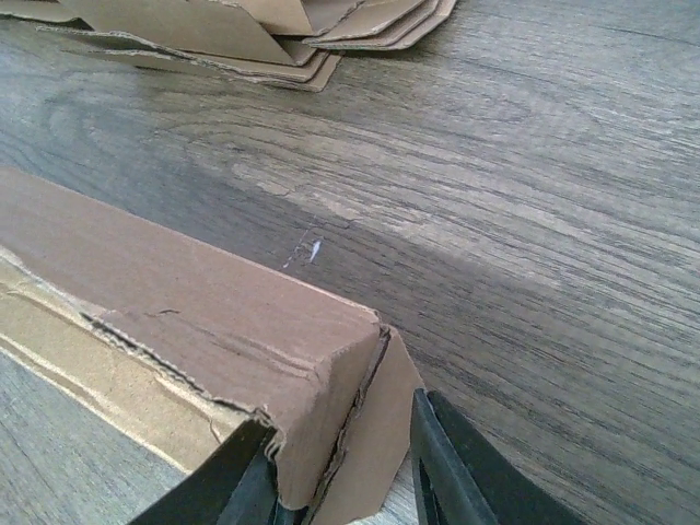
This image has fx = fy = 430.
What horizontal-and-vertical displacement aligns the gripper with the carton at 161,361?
Left 4 centimetres / up 1 centimetre.
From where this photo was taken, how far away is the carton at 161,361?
Roughly 9 centimetres.
